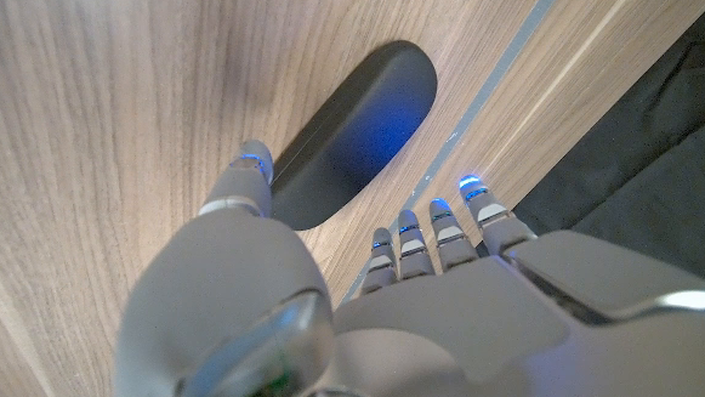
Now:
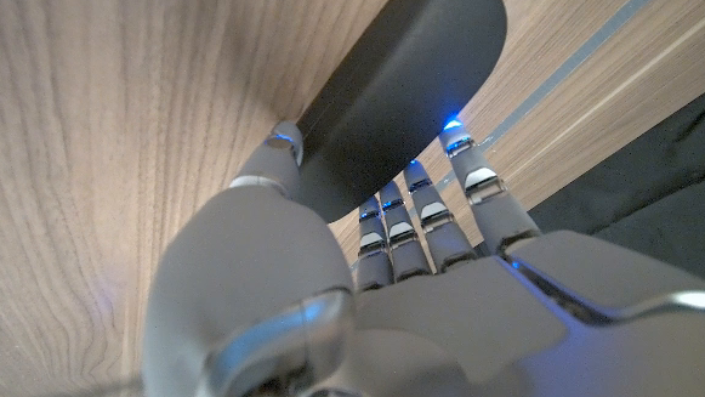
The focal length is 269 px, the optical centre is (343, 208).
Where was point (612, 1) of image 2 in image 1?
[519, 9]
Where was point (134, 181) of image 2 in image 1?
[167, 207]
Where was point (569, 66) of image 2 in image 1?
[505, 62]
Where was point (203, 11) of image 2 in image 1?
[208, 75]
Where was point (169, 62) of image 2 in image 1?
[188, 112]
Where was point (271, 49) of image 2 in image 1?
[257, 91]
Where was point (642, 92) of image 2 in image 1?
[588, 72]
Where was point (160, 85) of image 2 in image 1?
[183, 130]
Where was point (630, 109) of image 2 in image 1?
[584, 89]
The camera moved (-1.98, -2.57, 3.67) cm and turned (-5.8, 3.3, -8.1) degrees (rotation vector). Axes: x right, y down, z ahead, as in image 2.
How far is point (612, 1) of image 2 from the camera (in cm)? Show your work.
Match in image 1: (519, 9)
Lens distortion: small, but non-square pixels can throw off triangulation
Depth ≈ 16.4 cm
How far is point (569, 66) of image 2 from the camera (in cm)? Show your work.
Match in image 1: (505, 62)
Lens distortion: small, but non-square pixels can throw off triangulation
Depth ≈ 19.9 cm
